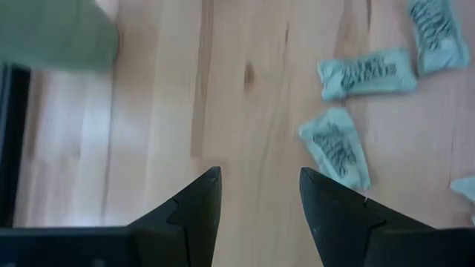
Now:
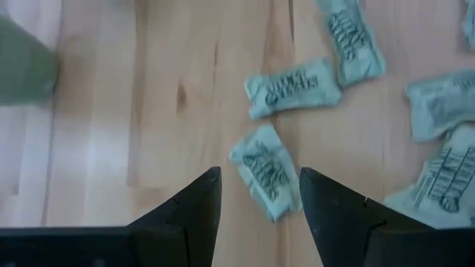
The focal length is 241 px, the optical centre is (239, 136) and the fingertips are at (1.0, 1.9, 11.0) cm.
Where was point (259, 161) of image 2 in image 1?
[329, 140]
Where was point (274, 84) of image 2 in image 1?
[352, 69]
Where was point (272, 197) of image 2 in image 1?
[341, 174]
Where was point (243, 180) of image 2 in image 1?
[313, 157]
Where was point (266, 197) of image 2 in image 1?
[336, 174]
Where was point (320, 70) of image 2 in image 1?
[396, 57]
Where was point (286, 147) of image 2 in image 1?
[357, 129]
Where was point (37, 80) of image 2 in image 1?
[101, 51]
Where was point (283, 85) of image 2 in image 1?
[361, 71]
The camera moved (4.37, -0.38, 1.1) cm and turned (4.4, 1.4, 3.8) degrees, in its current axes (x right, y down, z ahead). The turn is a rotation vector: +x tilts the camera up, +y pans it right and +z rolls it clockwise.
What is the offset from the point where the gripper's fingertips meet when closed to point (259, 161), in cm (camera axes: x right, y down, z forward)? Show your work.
Same point in image 1: (329, 140)
Lens distortion: small
With the camera's turn undone = (329, 140) rotated by (-4.4, -1.4, -3.8) degrees = (323, 153)
Disparity in x = 323 - 259 = 64 px
Pixels from centre = 323 - 239 = 84 px
Depth = (focal length · move right - pixels from centre · move ahead) / disparity = (241 · 4.37 - 84 · 1.1) / 64 = (1053.17 - 92.4) / 64 = 960.77 / 64 = 15.0 cm
Right of the camera = (x - centre x) · depth / focal length = (259 - 239) · 15.0 / 241 = 1.2 cm
Down from the camera = (y - centre y) · depth / focal length = (161 - 136) · 15.0 / 241 = 1.6 cm
Offset = (right, down, depth) - fingertips = (1.2, 1.6, 15.0) - (1.0, 1.9, 11.0) = (0.2, -0.3, 4.0) cm
Between the fingers? no
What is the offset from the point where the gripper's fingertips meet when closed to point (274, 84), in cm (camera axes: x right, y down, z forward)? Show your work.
Same point in image 1: (352, 69)
Lens distortion: small
With the camera's turn undone = (352, 69) rotated by (-4.4, -1.4, -3.8) degrees = (339, 82)
Disparity in x = 339 - 274 = 65 px
Pixels from centre = 339 - 239 = 100 px
Depth = (focal length · move right - pixels from centre · move ahead) / disparity = (241 · 4.37 - 100 · 1.1) / 65 = (1053.17 - 110) / 65 = 943.17 / 65 = 14.5 cm
Right of the camera = (x - centre x) · depth / focal length = (274 - 239) · 14.5 / 241 = 2.1 cm
Down from the camera = (y - centre y) · depth / focal length = (84 - 136) · 14.5 / 241 = -3.1 cm
Offset = (right, down, depth) - fingertips = (2.1, -3.1, 14.5) - (1.0, 1.9, 11.0) = (1.1, -5.0, 3.5) cm
Between the fingers? no
